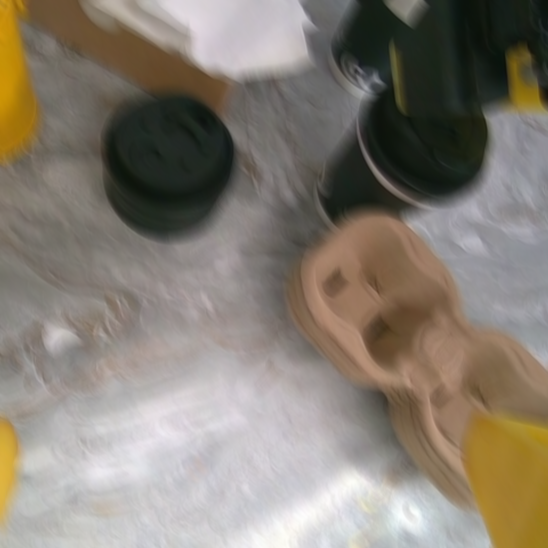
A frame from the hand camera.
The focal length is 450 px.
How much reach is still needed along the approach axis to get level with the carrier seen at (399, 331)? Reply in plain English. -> About 19.7 cm along the axis.
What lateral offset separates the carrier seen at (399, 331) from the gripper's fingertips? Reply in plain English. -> Approximately 11.3 cm right.
